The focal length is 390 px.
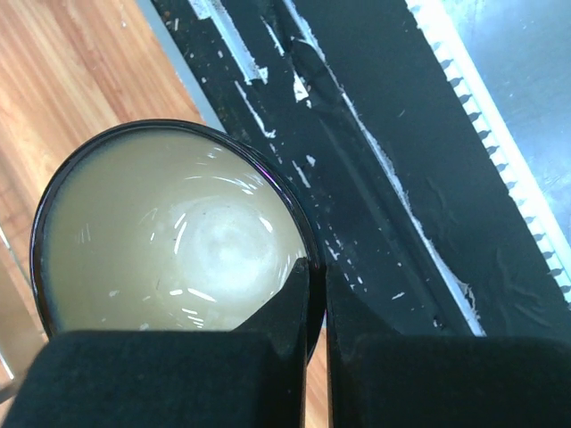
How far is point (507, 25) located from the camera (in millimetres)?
181

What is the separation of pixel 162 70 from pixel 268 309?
0.241m

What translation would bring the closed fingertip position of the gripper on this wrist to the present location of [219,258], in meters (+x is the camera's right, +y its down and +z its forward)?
(-0.044, 0.001, 0.038)

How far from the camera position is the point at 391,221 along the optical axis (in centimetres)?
23.4

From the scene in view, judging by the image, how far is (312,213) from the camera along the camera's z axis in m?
0.259

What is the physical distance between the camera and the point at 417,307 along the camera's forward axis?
0.240 metres

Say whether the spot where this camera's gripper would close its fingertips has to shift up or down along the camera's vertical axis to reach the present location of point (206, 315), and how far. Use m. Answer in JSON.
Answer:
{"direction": "down", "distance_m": 0.029}

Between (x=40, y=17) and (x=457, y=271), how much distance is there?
364mm

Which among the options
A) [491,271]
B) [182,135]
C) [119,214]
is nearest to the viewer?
[182,135]

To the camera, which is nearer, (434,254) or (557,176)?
(557,176)

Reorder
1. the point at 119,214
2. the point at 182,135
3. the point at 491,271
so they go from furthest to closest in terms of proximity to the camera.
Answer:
the point at 491,271, the point at 119,214, the point at 182,135

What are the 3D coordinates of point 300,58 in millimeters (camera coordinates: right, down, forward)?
(9, -95, 235)

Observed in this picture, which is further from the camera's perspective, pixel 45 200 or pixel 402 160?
pixel 402 160

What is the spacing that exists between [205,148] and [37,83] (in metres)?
0.275

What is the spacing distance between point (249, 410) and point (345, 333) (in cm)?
4.9

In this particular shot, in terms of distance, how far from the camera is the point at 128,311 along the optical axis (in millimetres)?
186

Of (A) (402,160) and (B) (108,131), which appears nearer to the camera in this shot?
(B) (108,131)

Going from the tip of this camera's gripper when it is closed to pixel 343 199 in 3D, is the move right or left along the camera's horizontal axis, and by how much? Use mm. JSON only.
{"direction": "right", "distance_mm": 25}

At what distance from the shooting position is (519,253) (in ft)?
0.667

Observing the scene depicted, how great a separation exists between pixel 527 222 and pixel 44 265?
0.234 metres

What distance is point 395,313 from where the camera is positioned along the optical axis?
0.816ft

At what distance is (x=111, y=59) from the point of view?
30.0 centimetres

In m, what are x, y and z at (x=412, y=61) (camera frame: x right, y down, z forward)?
(0.069, -0.083, 0.205)

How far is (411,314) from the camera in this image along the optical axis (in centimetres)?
24.3

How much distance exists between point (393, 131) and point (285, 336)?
0.171 meters

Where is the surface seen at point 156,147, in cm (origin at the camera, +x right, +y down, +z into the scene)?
(-5.0, -2.6, 15.5)

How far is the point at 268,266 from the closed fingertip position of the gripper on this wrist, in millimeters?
34
